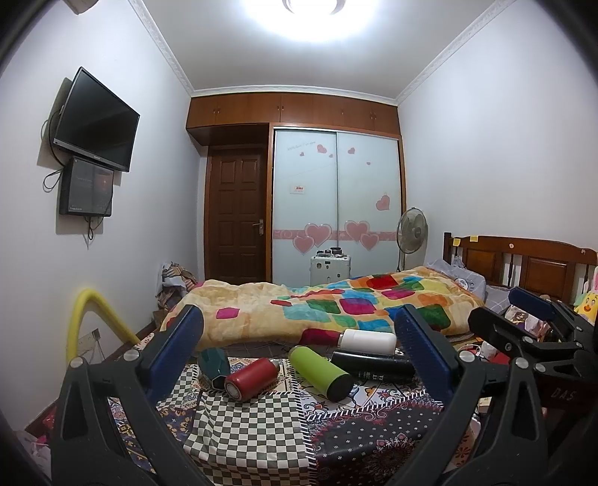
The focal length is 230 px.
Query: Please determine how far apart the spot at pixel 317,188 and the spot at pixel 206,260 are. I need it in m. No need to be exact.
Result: Approximately 1.75 m.
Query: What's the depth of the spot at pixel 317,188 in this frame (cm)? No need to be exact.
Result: Approximately 240 cm.
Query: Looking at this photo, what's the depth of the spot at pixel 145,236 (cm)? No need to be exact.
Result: Approximately 160 cm.
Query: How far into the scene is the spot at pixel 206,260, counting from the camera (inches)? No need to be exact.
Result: Approximately 115 in.
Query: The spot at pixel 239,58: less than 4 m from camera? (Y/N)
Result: Y.
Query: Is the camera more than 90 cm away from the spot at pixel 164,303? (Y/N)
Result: Y.
